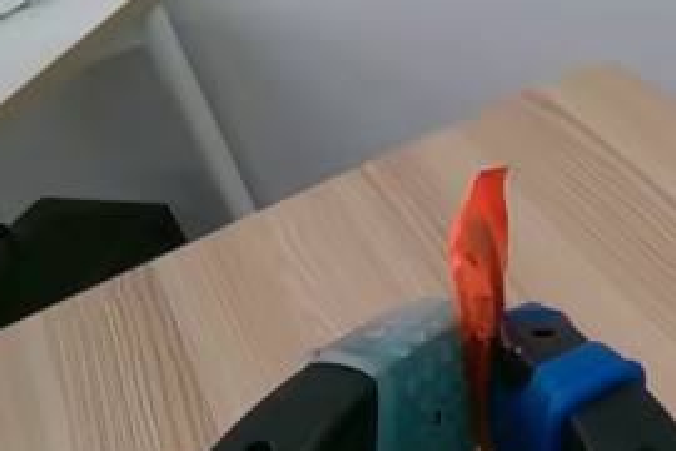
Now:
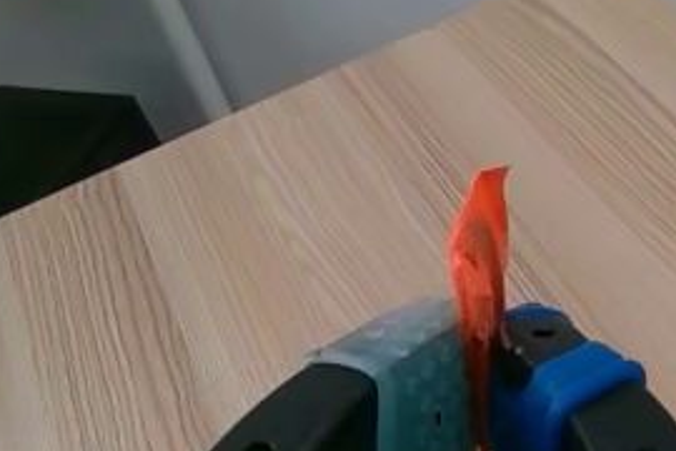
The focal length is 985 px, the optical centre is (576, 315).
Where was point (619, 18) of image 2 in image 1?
[622, 114]
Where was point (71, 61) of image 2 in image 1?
[108, 172]
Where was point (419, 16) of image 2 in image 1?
[437, 122]
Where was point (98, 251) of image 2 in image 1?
[134, 338]
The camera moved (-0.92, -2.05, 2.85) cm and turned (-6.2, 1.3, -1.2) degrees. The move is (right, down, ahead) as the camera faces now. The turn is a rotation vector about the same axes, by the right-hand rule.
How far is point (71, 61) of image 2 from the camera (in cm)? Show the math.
In image 1: (108, 172)
Lens distortion: too large to triangulate
Estimated depth ≈ 128.5 cm
